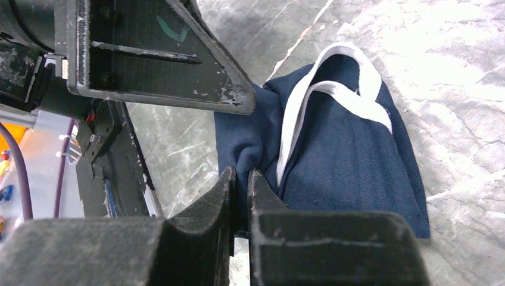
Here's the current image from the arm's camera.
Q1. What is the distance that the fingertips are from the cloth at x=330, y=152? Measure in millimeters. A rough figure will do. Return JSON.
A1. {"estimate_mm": 48}

